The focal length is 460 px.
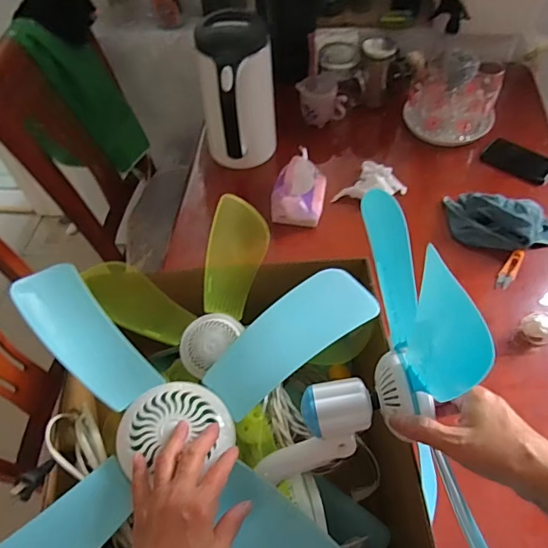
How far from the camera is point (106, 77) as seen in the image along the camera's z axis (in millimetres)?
1141

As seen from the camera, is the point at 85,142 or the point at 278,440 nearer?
the point at 278,440

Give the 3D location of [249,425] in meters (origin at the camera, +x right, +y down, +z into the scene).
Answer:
(-0.029, 0.182, 0.524)

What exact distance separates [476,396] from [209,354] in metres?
0.30

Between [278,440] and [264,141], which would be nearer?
[278,440]

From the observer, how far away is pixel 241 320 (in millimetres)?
569

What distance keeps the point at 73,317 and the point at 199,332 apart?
0.14 m

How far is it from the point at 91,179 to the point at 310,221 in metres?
0.58

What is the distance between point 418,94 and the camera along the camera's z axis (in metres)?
1.02

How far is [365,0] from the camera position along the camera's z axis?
118.8 centimetres

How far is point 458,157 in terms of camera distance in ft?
3.34

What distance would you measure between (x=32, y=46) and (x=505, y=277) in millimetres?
1006

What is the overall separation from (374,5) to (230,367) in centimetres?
104.3

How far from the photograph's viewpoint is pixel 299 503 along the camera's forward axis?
472 millimetres

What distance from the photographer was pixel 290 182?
878mm

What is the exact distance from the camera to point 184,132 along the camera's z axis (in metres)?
1.35

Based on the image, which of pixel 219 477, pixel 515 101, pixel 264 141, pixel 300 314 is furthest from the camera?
pixel 515 101

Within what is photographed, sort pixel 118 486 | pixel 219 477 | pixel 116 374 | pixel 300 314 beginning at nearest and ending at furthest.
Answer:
pixel 219 477 < pixel 118 486 < pixel 116 374 < pixel 300 314

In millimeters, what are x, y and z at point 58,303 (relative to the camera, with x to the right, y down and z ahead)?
(-236, 36, 507)

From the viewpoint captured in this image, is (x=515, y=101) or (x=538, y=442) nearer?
(x=538, y=442)

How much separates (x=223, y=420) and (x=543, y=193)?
79.0cm

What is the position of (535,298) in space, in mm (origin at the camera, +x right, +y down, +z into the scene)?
(442, 46, 776)

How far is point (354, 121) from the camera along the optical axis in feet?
3.69
